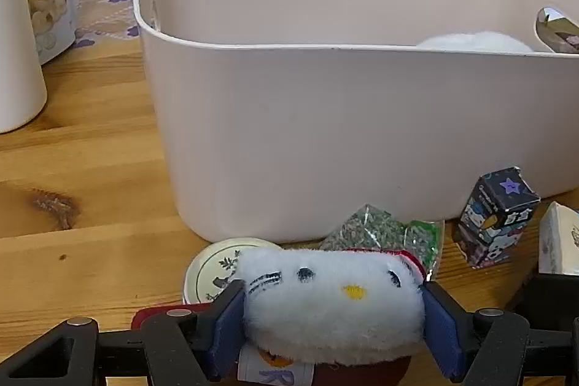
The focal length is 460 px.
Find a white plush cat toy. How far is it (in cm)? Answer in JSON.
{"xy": [318, 307], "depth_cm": 12.9}
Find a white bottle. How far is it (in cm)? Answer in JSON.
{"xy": [5, 79], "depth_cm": 24.3}
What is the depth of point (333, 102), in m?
0.158
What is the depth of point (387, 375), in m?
0.137
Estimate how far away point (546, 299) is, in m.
0.167
